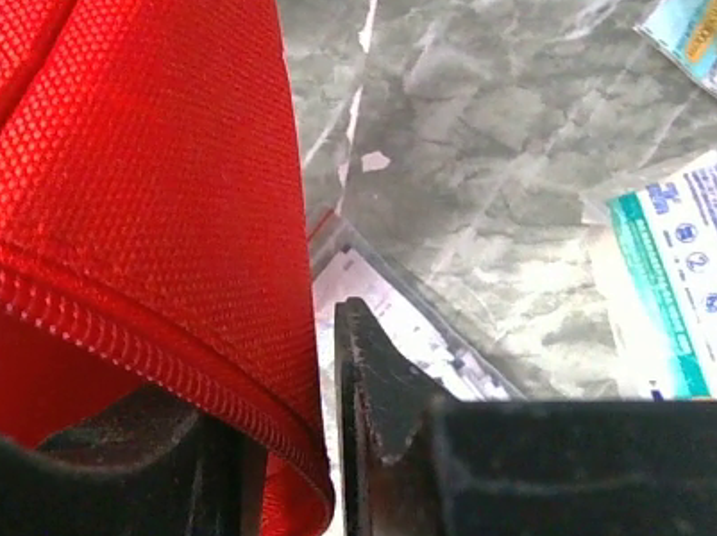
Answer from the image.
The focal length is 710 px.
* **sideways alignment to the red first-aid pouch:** Left: 2.8 centimeters.
